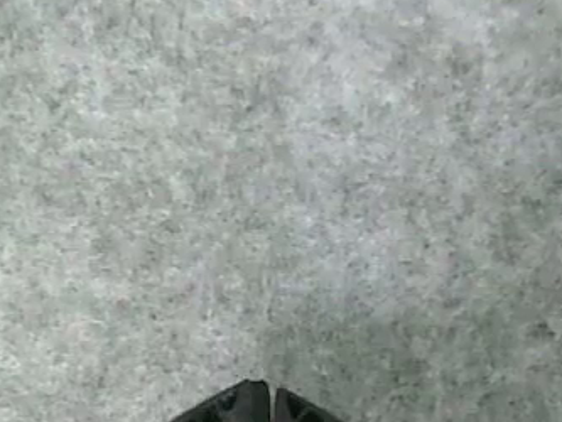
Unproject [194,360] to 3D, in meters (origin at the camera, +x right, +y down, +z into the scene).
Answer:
(-0.016, 0.027, 0.137)

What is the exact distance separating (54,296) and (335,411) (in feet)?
0.182

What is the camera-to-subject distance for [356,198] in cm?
13.8

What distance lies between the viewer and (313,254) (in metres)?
0.138

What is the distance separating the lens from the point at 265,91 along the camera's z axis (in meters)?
0.144

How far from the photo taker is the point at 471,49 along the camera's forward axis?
5.55 inches

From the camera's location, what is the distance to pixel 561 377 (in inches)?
5.09

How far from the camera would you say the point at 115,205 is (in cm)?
14.3

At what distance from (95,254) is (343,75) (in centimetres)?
5.6

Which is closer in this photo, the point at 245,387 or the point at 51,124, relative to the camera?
the point at 245,387

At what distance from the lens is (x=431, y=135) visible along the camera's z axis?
0.139 m

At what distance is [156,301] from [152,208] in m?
0.017

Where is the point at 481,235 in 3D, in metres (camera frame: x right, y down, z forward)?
(0.036, 0.004, 0.135)

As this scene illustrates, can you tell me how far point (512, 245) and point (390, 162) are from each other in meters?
0.026

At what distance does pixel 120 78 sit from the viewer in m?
0.147

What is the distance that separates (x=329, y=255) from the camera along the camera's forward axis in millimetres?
137

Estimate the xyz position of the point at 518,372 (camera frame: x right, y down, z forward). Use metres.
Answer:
(0.042, 0.028, 0.130)

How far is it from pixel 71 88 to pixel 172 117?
0.020 metres

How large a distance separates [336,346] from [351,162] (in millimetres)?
34
